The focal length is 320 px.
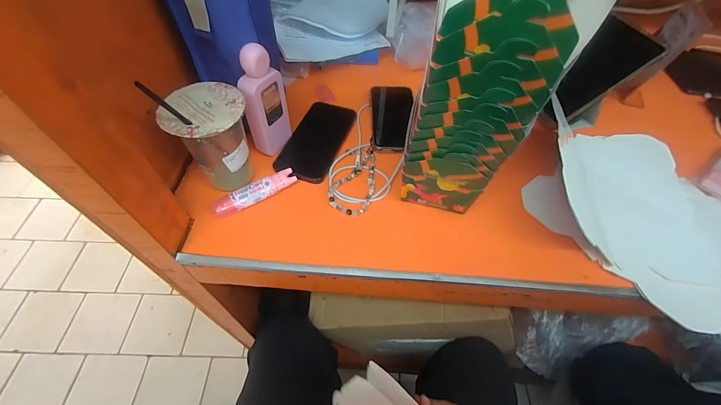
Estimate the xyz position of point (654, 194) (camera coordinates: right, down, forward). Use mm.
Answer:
(410, -11, 448)

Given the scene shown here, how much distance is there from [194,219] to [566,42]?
428mm

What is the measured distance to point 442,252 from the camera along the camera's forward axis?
41.5 centimetres

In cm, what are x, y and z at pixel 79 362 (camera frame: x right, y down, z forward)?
(-93.3, 53.1, 106.4)

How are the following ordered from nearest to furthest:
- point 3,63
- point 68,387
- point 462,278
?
point 3,63
point 462,278
point 68,387

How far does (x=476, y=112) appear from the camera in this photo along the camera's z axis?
27.6cm

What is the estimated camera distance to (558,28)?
0.727ft

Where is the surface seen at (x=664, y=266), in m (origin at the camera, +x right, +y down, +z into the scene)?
(0.369, 0.078, 0.390)

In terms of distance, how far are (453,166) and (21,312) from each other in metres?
1.605

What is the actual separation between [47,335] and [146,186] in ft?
4.101

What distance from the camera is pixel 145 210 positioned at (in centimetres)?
32.3

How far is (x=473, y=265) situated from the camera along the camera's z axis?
400 millimetres

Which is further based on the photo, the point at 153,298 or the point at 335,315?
the point at 153,298

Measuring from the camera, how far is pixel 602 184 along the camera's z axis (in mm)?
463

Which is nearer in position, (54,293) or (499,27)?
(499,27)

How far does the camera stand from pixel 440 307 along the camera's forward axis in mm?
611

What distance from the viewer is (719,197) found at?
455 mm

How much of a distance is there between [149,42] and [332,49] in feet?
1.009

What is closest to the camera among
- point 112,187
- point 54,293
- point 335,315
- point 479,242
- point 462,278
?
point 112,187

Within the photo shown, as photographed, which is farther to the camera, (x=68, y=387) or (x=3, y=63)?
(x=68, y=387)

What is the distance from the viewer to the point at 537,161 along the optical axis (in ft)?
1.570

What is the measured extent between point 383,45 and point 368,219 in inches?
14.92

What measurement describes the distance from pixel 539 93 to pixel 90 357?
145.2cm
